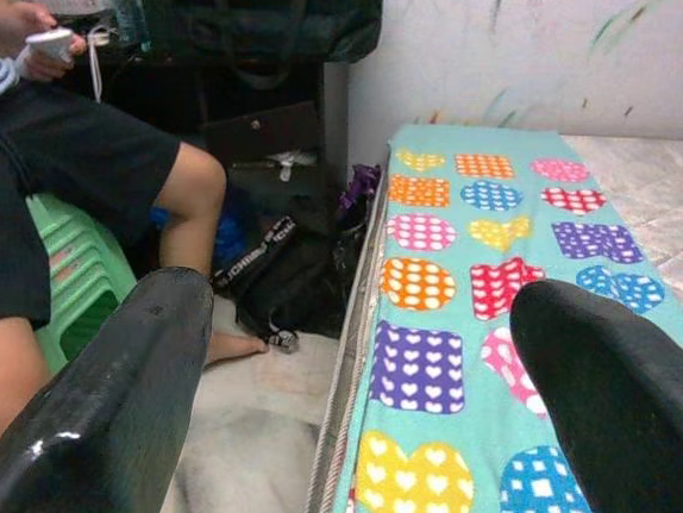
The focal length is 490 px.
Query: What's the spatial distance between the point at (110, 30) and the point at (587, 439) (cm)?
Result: That's roughly 136.7 cm.
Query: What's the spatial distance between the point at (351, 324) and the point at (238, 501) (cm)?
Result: That's roughly 44.1 cm.
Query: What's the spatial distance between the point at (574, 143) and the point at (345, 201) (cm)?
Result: That's roughly 63.1 cm.
